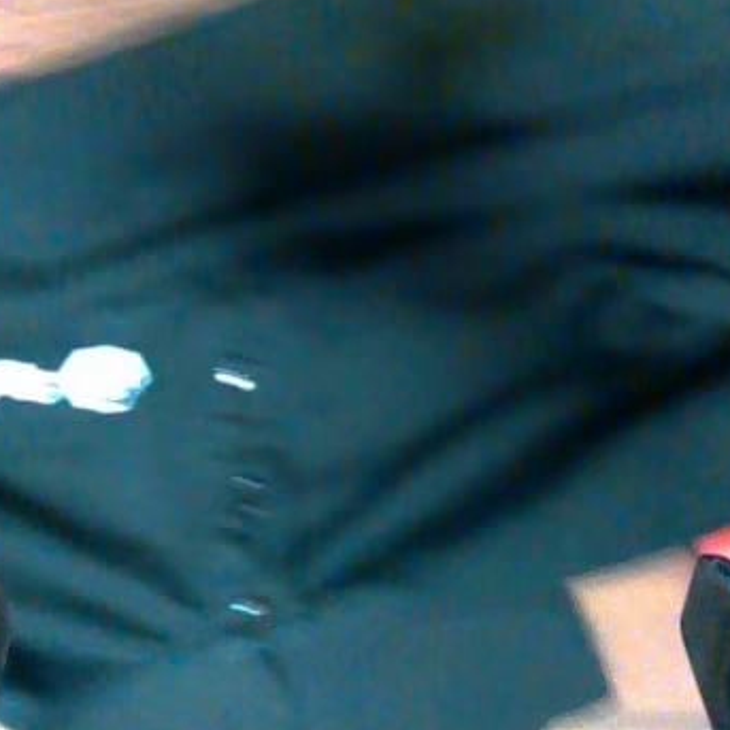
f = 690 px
### Annotating this image, I draw a line starting at the gripper and ending at the white logo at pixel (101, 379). Does it head left or right?
left

### From the camera's view, to which side is the gripper displaced from the white logo, left or right?
right

